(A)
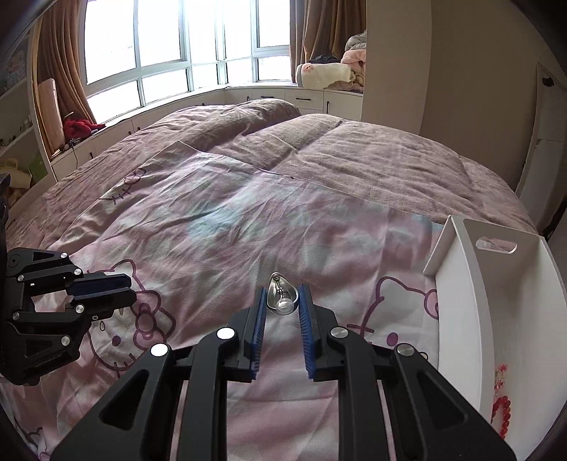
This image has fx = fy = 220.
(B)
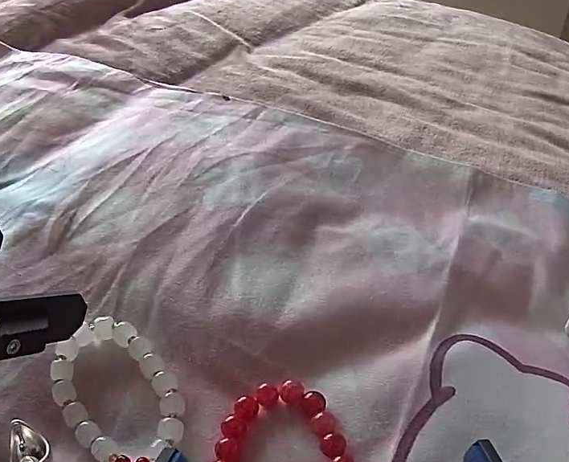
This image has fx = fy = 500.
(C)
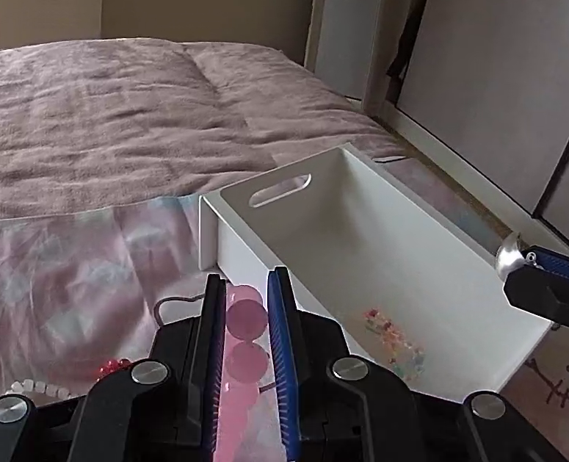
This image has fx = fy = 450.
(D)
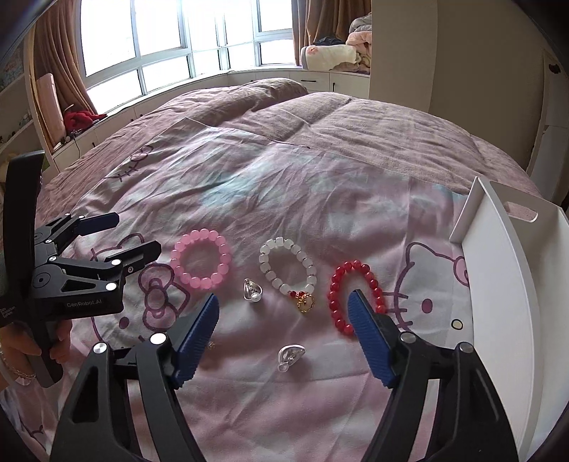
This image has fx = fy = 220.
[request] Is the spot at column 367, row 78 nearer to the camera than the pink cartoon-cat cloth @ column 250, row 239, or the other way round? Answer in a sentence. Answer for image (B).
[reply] That would be the pink cartoon-cat cloth @ column 250, row 239.
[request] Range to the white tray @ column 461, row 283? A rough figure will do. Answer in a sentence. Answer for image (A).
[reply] The white tray @ column 461, row 283 sits about 16 cm away.
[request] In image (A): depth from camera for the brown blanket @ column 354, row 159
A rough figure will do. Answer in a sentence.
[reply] I'd estimate 48 cm.
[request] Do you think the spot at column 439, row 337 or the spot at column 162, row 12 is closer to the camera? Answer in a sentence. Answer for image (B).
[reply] The spot at column 439, row 337 is nearer.
